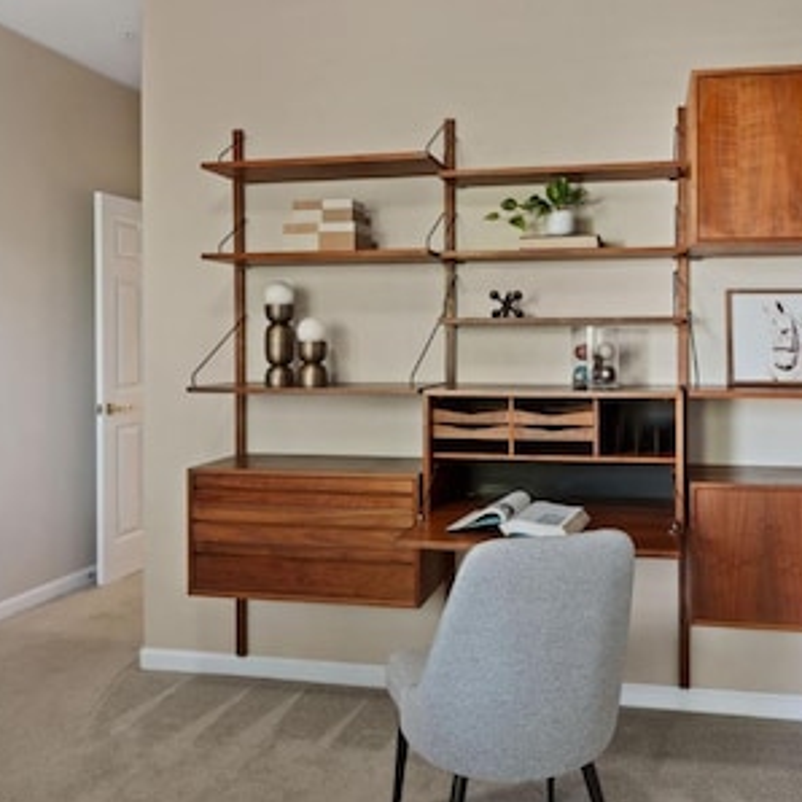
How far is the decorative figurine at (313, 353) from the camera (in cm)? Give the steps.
Endpoints: (311, 317), (314, 388)
True span ≈ 25.7 cm
Span in pixels = √((314 − 311)² + (388 − 317)²) = 71 px
Focal length ≈ 810 px
Distance = focal length × true span ÷ span in pixels = 810 × 25.7 ÷ 71 = 293.2 cm
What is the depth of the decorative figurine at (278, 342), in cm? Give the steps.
Endpoints: (280, 282), (280, 388)
True span ≈ 38.6 cm
Span in pixels = 388 − 282 = 106 px
Distance = focal length × true span ÷ span in pixels = 810 × 38.6 ÷ 106 = 295.0 cm
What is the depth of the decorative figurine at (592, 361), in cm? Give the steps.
Endpoints: (589, 325), (589, 390)
True span ≈ 21.7 cm
Span in pixels = 390 − 325 = 65 px
Distance = focal length × true span ÷ span in pixels = 810 × 21.7 ÷ 65 = 270.4 cm
